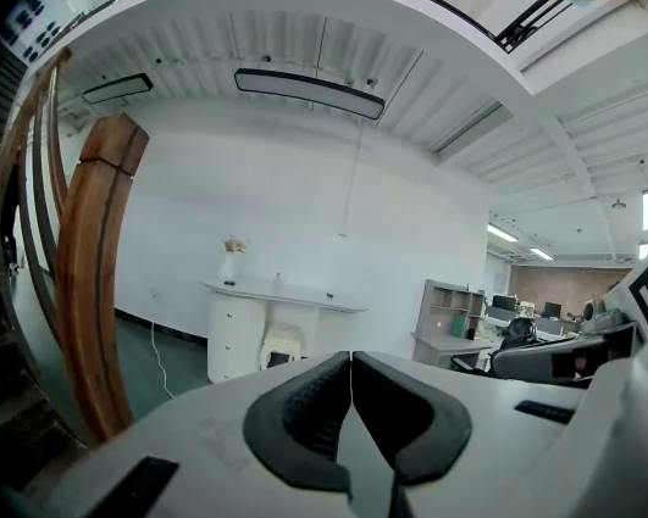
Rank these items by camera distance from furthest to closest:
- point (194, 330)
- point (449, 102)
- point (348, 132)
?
point (348, 132)
point (194, 330)
point (449, 102)

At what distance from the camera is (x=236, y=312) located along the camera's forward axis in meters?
1.047

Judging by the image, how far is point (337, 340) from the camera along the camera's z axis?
3.894 feet

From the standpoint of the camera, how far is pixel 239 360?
106.5 centimetres

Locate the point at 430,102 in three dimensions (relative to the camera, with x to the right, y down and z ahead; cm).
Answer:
(88.9, -139.6, 117.7)

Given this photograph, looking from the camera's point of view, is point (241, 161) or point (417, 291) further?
point (417, 291)

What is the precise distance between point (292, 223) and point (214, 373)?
4.326 feet

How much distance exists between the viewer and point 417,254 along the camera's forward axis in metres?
1.743

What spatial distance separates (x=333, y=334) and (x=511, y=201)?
3300 mm

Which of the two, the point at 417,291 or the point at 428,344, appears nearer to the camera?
the point at 428,344

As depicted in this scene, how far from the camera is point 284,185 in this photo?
1.629 meters

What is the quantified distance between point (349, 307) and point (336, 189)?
3.651 ft

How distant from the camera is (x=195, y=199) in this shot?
154.9 centimetres

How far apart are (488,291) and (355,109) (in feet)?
19.054

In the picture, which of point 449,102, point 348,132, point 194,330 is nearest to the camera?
point 449,102

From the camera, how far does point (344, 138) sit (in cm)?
168.3

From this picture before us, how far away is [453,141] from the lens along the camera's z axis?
1514 millimetres

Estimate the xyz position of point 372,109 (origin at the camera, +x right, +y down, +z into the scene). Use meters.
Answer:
(0.334, -1.127, 1.126)

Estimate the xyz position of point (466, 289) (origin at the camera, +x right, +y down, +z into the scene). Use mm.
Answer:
(1647, 354, 1754)

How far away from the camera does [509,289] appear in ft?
13.920

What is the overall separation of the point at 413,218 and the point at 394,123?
3.407 ft

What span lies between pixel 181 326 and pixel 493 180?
4.041 meters

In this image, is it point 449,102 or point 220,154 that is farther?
point 220,154
